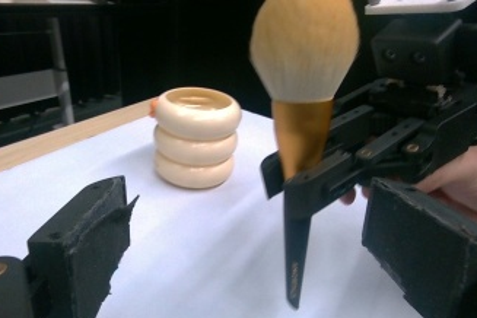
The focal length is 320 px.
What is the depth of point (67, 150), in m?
0.431
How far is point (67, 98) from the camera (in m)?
1.684
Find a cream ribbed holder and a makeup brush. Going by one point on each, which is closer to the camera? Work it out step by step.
Cream ribbed holder: at (199, 113), depth: about 33.3 cm
Makeup brush: at (305, 29), depth: about 14.0 cm
Comparison: 14.0 < 33.3
Closer: makeup brush
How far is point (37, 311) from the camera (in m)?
0.065
